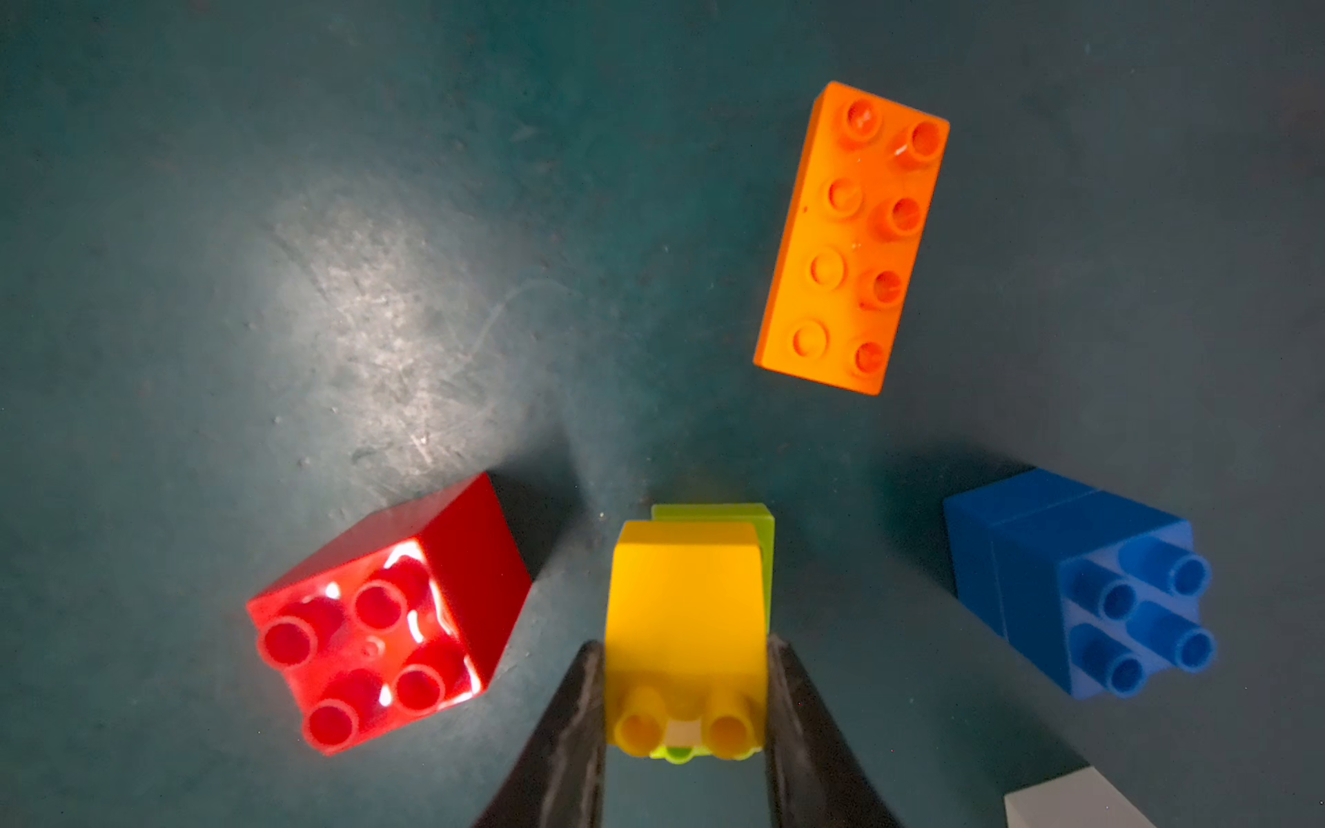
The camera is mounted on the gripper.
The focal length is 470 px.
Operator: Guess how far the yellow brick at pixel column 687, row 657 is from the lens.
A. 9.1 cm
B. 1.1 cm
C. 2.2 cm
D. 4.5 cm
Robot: A
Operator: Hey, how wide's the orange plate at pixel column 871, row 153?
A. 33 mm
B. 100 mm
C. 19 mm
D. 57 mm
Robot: A
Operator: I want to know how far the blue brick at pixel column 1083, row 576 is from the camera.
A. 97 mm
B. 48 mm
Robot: A
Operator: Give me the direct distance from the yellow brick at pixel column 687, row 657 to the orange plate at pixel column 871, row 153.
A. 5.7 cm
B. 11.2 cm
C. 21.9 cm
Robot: B
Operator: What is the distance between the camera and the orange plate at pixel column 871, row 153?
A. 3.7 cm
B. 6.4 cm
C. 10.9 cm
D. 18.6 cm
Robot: C
